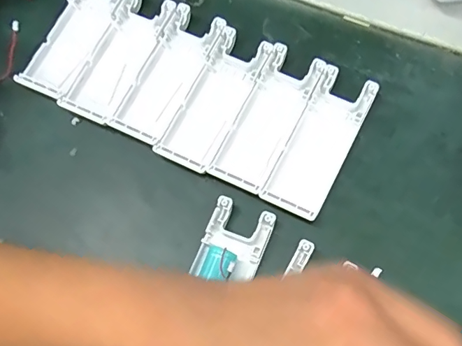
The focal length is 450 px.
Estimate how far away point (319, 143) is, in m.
0.289
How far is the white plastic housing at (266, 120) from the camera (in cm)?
29.9
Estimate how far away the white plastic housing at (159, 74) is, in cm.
31.1
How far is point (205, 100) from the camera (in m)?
0.301
